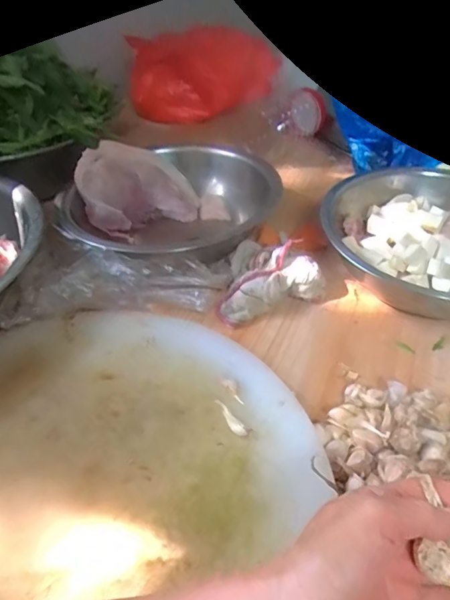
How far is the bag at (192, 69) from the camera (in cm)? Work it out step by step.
Endpoints: (129, 83), (279, 64)
Real span ~ 30.0 cm
Apparent span = sqrt((279 - 129)**2 + (83 - 64)**2) = 151 px
Focal length ~ 450 px
Distance from the camera = focal length * real span / apparent span = 450 * 30.0 / 151 = 89.4 cm
